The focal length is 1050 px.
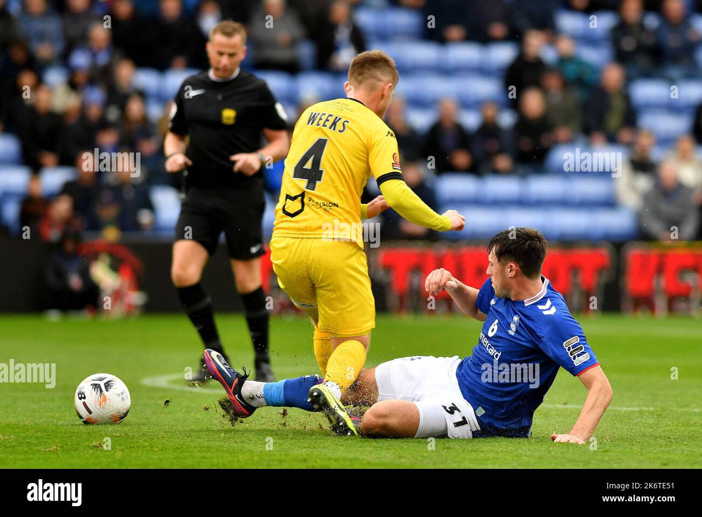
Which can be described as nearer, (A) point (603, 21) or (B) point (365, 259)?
(B) point (365, 259)

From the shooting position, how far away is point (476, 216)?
1617 cm

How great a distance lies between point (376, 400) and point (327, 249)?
0.87 meters

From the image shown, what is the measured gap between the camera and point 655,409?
6.59 m

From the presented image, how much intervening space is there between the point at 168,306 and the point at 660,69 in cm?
1042

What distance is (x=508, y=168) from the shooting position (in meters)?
16.8

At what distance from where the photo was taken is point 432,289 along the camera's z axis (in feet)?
17.0

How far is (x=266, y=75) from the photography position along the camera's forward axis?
17109 mm

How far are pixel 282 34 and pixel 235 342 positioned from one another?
25.0 feet

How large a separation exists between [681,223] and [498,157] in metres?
3.00

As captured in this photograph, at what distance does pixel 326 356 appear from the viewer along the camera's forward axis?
5.78m

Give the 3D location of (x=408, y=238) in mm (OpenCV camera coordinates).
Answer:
(800, -282, 14609)

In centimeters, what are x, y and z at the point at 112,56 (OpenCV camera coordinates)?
(-362, -305, 1590)

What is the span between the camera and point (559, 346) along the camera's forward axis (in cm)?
495

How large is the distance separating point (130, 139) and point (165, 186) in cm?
85

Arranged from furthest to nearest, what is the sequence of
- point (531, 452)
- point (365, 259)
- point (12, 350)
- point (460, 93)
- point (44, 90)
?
point (460, 93), point (44, 90), point (12, 350), point (365, 259), point (531, 452)

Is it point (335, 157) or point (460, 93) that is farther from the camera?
point (460, 93)

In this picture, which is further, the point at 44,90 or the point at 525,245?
the point at 44,90

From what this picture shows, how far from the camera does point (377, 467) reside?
4.36 meters

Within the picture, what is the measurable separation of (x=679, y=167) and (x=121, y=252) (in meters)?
8.86

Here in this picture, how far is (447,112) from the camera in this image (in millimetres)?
15875

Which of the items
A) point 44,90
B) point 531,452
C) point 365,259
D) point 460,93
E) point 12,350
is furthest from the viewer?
point 460,93
